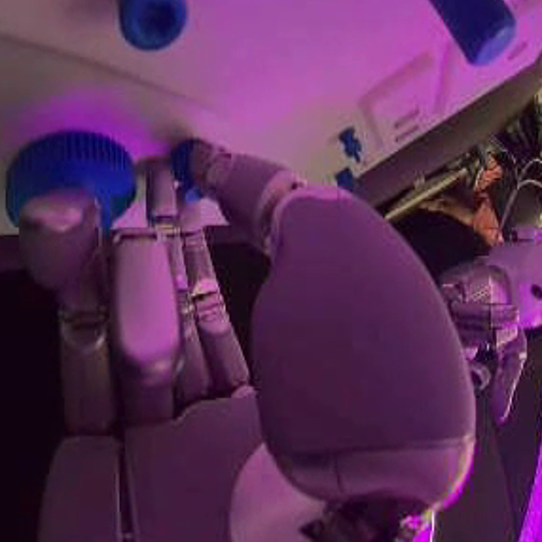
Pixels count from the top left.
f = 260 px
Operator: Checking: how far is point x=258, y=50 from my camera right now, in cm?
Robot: 8.0 centimetres
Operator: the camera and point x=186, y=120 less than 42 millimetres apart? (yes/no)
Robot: no
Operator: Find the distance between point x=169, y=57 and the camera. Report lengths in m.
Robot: 0.067 metres
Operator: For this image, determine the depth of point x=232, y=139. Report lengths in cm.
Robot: 13.3 centimetres
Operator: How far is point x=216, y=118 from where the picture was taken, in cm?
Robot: 11.0 centimetres
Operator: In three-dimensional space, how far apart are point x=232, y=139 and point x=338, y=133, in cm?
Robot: 9.0 centimetres
